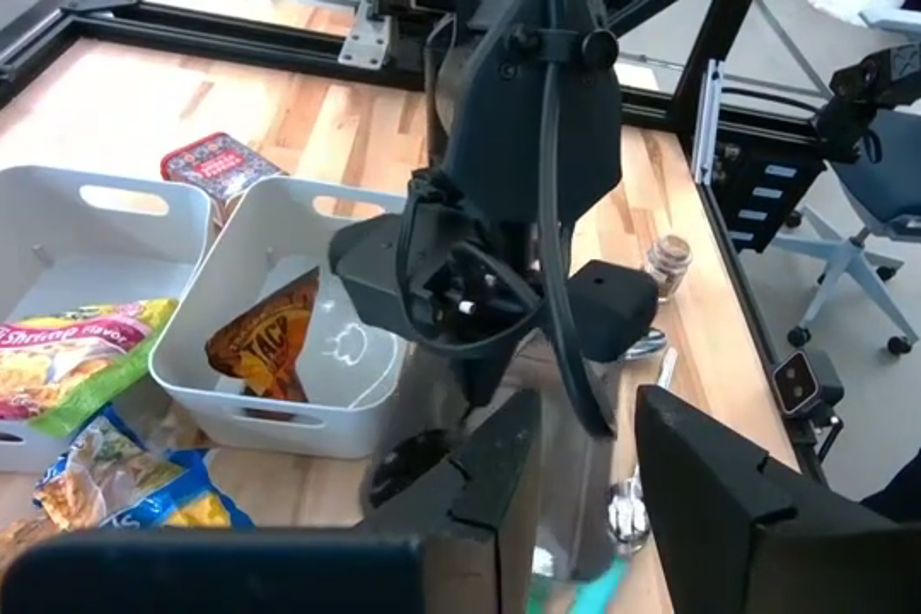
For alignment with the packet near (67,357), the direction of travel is left.
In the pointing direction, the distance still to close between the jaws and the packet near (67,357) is 17 cm.
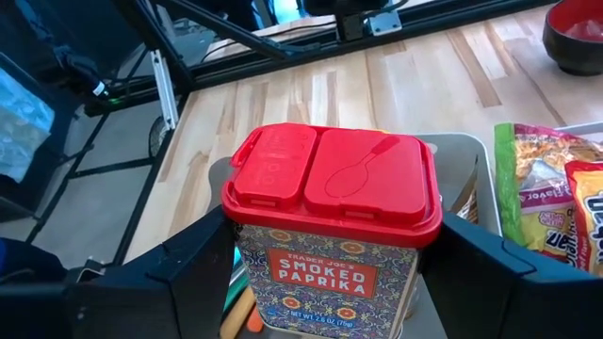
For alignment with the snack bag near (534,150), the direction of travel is right.
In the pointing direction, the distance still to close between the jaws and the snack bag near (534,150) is 16 cm.
